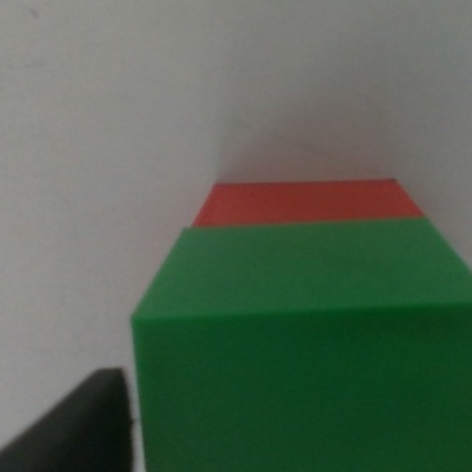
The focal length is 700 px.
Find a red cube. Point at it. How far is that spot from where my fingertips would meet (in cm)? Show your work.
Where the fingertips would meet: pixel (324, 418), depth ≈ 11.9 cm
Red cube: pixel (305, 203), depth ≈ 16.7 cm
Forward = object depth - fingertip depth = 16.7 - 11.9 = 4.8 cm
Right of the fingertips ≈ -0.3 cm
Down from the fingertips ≈ -3.9 cm
Straight-line distance = √(forward² + right² + down²) = √(4.8² + (-0.3)² + (-3.9)²) = 6.2 cm
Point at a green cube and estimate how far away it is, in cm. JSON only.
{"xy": [317, 362], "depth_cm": 9.9}
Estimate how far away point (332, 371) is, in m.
0.10
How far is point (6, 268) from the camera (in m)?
0.19
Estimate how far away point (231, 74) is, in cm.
17.8
